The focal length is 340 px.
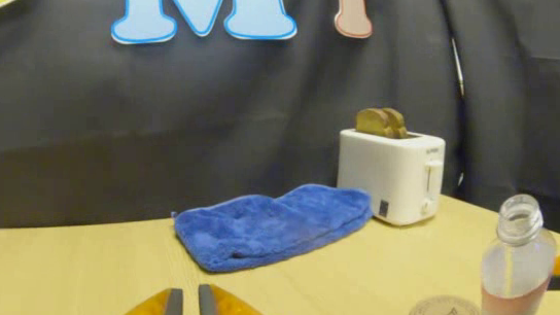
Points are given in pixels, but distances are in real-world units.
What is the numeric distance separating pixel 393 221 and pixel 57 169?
648 millimetres

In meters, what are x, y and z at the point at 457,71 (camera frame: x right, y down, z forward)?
(0.557, -0.275, 0.864)

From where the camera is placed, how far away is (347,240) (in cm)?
56.1

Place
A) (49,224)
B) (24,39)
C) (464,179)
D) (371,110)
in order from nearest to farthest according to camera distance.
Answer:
(24,39) < (49,224) < (371,110) < (464,179)

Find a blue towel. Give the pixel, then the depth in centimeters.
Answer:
[274,225], 56.2 centimeters

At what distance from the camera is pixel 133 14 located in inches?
20.36

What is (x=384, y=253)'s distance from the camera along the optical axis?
19.94 inches

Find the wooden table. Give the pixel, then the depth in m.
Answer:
(22, 302), 0.288 m

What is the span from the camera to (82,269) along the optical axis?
1.326 ft

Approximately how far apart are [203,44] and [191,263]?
45.5 cm

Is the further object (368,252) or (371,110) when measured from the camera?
(371,110)

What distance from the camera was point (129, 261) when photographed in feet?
1.478

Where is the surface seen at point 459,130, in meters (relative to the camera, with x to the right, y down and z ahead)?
(0.557, -0.086, 0.894)

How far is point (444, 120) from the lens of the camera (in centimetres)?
89.3

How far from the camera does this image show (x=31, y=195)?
489 mm

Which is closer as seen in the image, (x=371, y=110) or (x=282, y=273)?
(x=282, y=273)

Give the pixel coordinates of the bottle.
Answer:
(516, 261)

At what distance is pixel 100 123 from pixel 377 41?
728 millimetres

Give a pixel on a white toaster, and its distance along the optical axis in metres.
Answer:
(392,175), 0.590 metres

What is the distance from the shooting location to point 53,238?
1.582 feet

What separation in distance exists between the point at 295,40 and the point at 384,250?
514 mm
